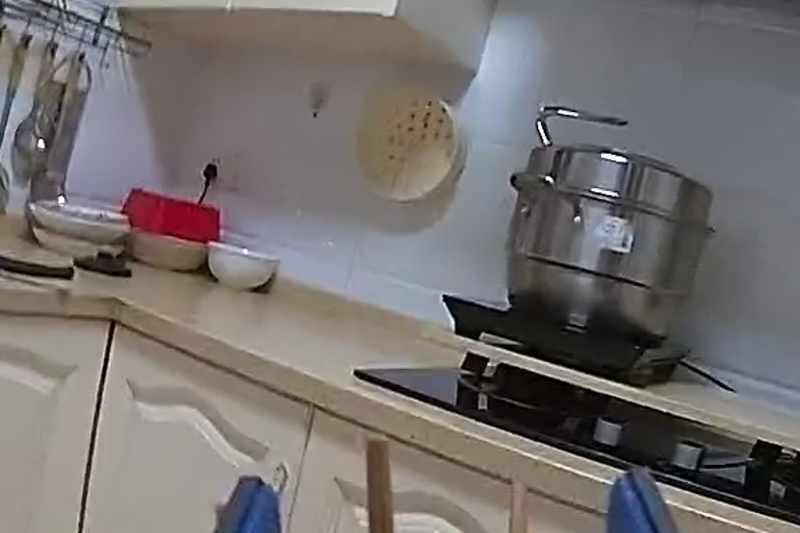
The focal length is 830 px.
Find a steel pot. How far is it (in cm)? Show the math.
Position in the image: (605, 241)
Edge pixels: (515, 196), (700, 258)
Span in the image = √((700 - 515)² + (258 - 196)²) = 195 px
True span ≈ 27.3 cm
Distance = focal length × true span / span in the image = 830 × 27.3 / 195 = 116.2 cm
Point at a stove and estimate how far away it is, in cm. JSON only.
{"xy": [561, 421], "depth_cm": 101.1}
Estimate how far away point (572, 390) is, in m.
1.014
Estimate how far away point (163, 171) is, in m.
1.898
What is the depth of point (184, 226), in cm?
172.1
